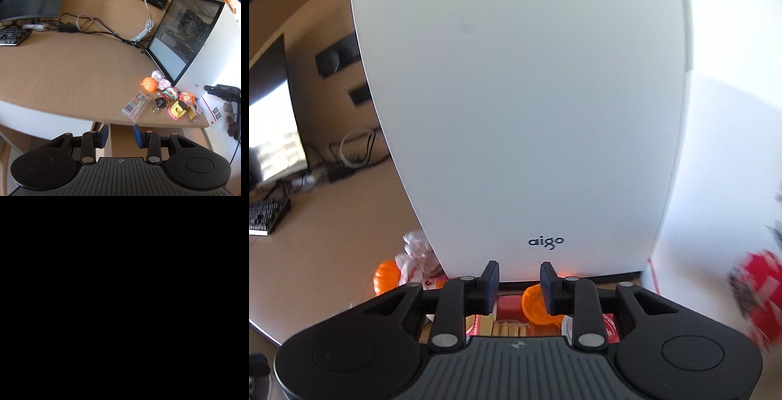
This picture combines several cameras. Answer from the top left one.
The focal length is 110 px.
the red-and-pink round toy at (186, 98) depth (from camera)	34.7 centimeters
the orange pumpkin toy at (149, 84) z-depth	35.2 centimeters
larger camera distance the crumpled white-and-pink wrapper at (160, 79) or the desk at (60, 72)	the crumpled white-and-pink wrapper
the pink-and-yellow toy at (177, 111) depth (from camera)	29.9 centimeters
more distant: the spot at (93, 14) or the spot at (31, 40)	the spot at (93, 14)
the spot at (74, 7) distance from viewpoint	46.1 centimeters
